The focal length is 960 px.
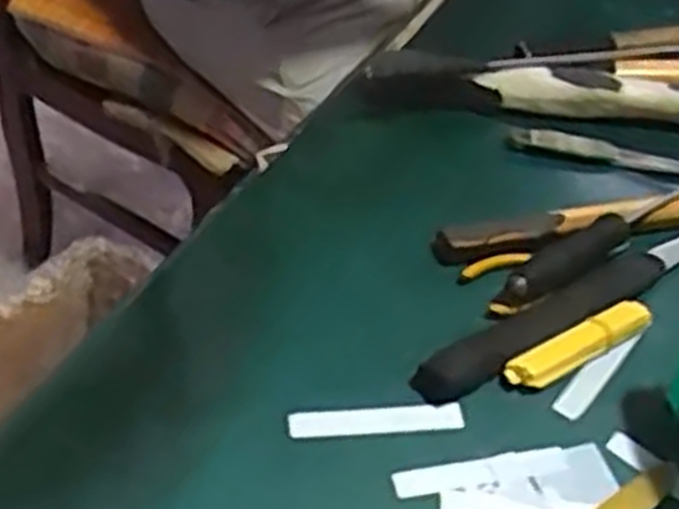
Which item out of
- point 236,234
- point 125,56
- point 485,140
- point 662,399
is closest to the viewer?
point 662,399

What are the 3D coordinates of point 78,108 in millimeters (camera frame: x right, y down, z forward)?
(-335, -187, 1233)

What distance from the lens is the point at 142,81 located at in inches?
44.99

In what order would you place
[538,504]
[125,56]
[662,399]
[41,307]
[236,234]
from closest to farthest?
[538,504], [662,399], [236,234], [41,307], [125,56]

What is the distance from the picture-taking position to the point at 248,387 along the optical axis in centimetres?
55.4

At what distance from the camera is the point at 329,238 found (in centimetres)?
64.3

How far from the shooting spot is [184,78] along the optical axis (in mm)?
1148

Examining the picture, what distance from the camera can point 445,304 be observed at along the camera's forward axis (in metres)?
0.599

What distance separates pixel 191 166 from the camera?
1.149m

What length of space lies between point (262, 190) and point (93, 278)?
430 millimetres

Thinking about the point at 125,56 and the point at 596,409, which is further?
the point at 125,56

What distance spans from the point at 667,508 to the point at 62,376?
1.128 feet

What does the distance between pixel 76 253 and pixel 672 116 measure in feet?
1.997

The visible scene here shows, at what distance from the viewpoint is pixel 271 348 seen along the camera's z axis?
0.568 metres

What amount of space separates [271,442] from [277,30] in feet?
2.050

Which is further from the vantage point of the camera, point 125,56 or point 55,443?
point 125,56

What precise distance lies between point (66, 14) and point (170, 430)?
76.6 cm

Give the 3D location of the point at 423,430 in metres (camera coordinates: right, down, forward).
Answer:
(0.048, 0.099, 0.544)

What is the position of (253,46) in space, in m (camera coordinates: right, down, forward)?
(-0.093, -0.226, 1.046)

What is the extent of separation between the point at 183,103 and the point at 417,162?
20.51 inches

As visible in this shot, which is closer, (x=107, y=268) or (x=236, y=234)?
(x=236, y=234)

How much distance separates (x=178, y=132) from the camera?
113.3 centimetres

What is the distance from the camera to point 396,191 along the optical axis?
0.689m
